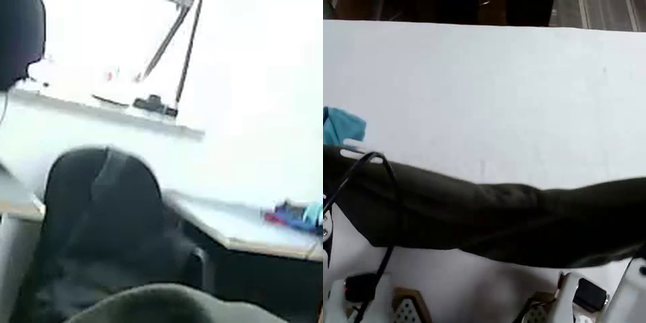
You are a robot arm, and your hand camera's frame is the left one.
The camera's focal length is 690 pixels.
The point at (x=293, y=202) sits 2.5 m from the camera.
The point at (x=182, y=136) sits 2.5 m from the camera.
The point at (x=297, y=270) sits 2.3 m from the camera.
The point at (x=181, y=142) sits 2.5 m from the camera.
The point at (x=161, y=52) sits 2.5 m from the camera.
The point at (x=0, y=273) sits 2.2 m from the camera.
In the real scene, the point at (x=181, y=142) and the point at (x=127, y=172) are separated by 0.4 m, point to point.
